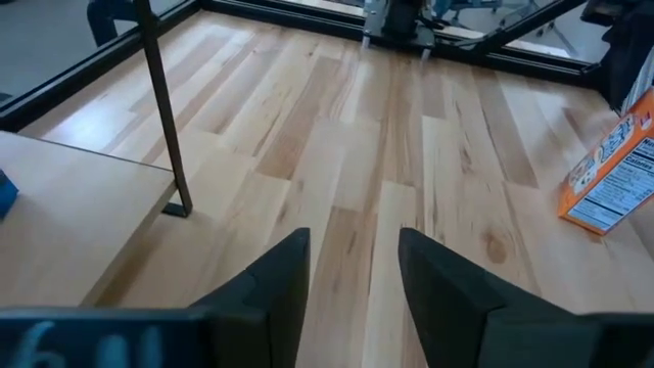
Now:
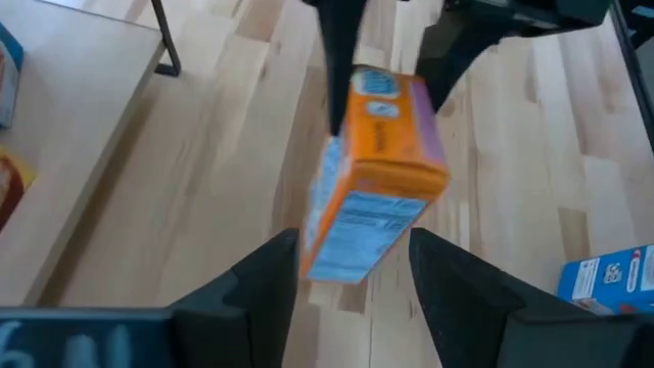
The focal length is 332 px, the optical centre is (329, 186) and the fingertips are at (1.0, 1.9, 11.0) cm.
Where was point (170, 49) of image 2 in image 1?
[181, 189]
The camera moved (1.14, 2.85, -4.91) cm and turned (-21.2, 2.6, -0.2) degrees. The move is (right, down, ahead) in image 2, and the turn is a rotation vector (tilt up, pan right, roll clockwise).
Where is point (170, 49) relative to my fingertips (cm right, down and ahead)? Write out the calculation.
Match in image 1: (181, 189)
Lens distortion: small, but the parallax is too slight for a reliable depth
Estimated depth ≈ 28.6 cm
Right of the camera ≈ -13.9 cm
Down from the camera ≈ -12.0 cm
From the fingertips = (right, down, depth) − fingertips = (-13.9, -12.0, 28.6) − (1.0, 1.9, 11.0) = (-14.9, -13.9, 17.6) cm
Between the fingers? no
